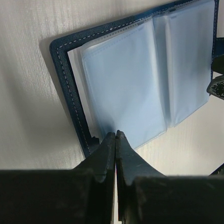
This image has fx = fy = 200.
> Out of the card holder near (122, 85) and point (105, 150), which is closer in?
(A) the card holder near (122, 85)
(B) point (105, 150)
(B) point (105, 150)
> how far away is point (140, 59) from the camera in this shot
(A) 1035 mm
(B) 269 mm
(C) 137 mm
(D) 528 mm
(C) 137 mm
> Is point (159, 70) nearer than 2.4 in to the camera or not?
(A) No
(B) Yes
(A) No
